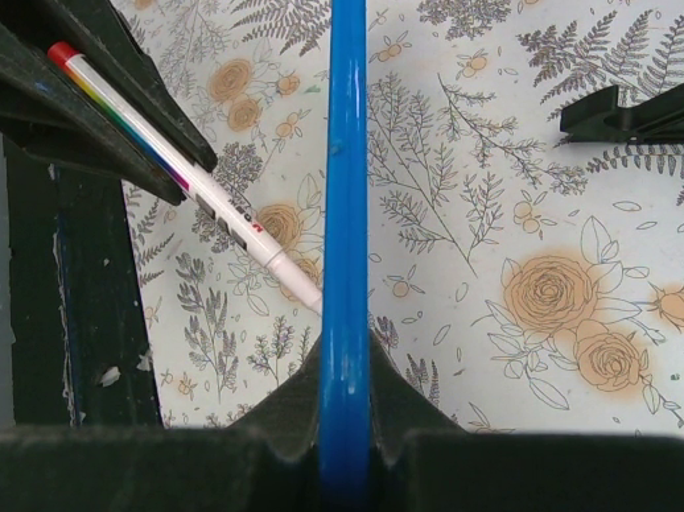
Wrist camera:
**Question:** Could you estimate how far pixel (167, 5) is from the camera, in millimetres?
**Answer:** about 482 millimetres

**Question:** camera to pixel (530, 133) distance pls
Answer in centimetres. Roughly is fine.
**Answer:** about 29 centimetres

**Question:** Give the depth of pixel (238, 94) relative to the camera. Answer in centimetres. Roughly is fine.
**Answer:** about 40 centimetres

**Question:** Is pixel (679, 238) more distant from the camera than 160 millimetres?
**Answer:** yes

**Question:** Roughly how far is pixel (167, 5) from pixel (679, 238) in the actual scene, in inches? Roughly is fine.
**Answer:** about 18 inches

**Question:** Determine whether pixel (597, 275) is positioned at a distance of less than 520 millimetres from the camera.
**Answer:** yes

